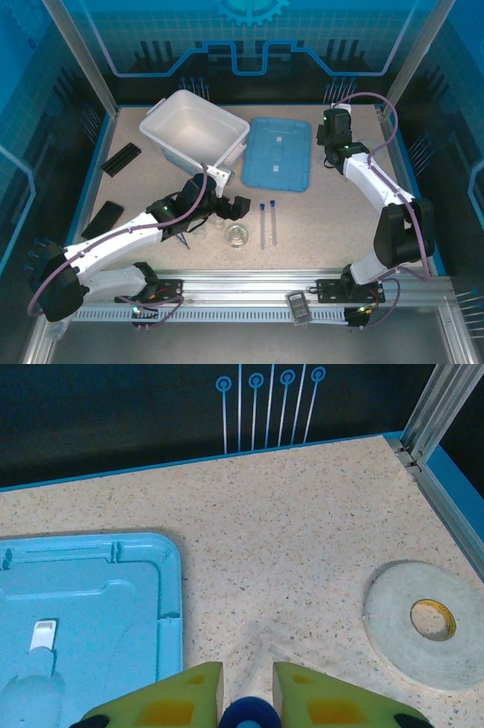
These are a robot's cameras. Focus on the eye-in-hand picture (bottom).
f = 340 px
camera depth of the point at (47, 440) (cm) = 37.7
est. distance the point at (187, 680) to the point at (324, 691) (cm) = 3.1
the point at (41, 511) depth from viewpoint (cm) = 37.6
